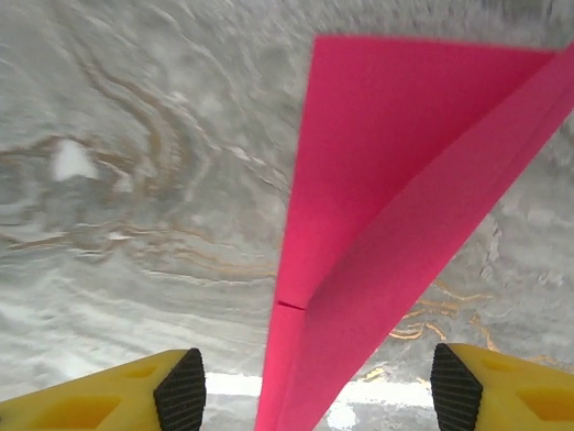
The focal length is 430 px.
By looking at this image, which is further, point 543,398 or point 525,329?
point 525,329

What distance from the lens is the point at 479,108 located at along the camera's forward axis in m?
0.14

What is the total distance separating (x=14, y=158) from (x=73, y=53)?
0.182 feet

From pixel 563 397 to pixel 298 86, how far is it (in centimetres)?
12.4

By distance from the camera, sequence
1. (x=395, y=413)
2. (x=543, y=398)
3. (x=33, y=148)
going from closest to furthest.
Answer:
(x=543, y=398) < (x=395, y=413) < (x=33, y=148)

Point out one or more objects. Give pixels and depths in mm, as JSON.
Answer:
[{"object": "plane", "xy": [400, 205], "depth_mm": 148}]

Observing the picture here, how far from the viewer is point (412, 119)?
0.14 metres

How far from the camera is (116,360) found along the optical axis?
0.637ft

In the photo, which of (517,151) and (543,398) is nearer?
(543,398)

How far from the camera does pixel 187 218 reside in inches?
6.90

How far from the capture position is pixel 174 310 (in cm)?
18.2

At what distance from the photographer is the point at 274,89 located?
6.22 inches

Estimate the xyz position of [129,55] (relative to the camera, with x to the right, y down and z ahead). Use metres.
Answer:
(-0.063, -0.064, 0.174)

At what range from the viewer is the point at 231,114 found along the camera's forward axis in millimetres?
164

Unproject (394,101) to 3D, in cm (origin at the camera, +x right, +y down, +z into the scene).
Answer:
(3.7, -3.9, 14.6)

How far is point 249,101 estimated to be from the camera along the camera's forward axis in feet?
0.53

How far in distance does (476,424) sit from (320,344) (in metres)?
0.09

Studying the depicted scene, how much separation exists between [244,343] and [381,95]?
0.358 ft
